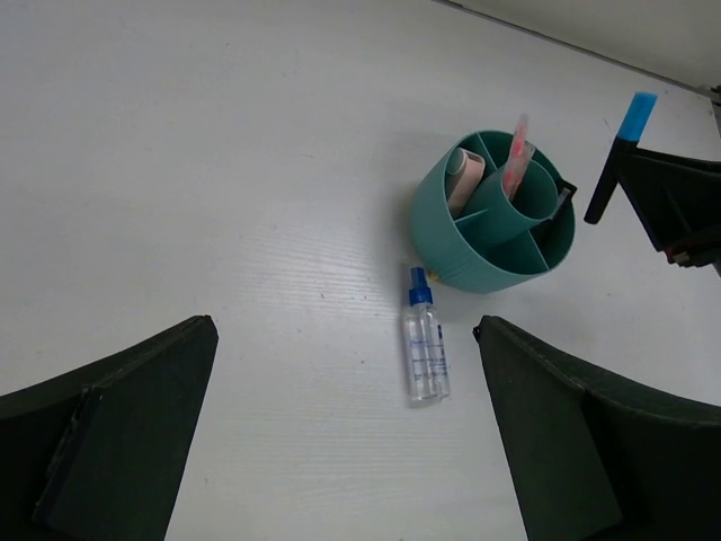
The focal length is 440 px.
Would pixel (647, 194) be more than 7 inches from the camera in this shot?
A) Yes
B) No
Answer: A
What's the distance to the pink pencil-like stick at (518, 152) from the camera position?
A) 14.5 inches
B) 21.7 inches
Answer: A
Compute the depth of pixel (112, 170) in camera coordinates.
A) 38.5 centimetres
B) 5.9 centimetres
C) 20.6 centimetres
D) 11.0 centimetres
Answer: A
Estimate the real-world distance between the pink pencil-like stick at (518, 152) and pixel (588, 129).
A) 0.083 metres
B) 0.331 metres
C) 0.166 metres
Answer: B
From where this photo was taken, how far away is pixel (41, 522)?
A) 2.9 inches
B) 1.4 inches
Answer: A
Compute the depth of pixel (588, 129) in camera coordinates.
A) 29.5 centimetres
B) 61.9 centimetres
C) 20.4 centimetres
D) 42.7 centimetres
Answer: B
